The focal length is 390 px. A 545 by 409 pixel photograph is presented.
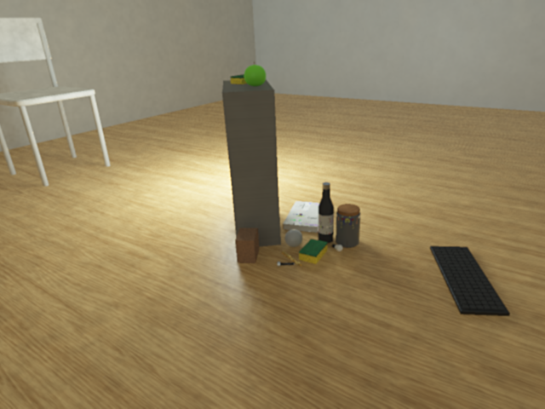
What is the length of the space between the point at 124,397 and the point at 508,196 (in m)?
1.750

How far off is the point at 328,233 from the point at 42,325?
0.947 meters

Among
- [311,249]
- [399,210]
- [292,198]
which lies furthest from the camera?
[292,198]

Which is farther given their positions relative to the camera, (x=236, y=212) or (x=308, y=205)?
(x=308, y=205)

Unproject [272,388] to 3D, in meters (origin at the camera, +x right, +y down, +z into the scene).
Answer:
(-0.001, 0.417, 0.886)

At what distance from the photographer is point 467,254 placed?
4.318 feet

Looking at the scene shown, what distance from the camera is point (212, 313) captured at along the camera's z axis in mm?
1131

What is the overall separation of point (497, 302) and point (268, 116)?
883mm

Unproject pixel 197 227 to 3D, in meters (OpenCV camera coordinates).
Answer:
(-0.309, 0.097, 1.633)

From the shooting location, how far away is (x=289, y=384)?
0.891 m

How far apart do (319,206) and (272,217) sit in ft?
0.578

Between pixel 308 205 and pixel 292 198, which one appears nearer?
pixel 308 205

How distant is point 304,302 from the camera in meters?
1.153

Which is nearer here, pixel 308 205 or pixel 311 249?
pixel 311 249

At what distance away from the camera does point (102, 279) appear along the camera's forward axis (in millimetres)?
1324

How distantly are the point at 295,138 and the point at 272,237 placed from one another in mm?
1568

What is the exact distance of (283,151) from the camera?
2.599 metres

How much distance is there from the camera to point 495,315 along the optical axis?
1056mm

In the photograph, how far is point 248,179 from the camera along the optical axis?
1353 millimetres

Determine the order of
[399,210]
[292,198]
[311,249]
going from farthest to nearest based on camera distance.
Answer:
[292,198] > [399,210] > [311,249]

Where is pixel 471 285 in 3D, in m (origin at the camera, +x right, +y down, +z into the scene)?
(0.606, 0.245, 1.166)

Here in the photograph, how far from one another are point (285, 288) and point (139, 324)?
17.22 inches

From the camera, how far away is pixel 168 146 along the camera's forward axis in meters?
2.817
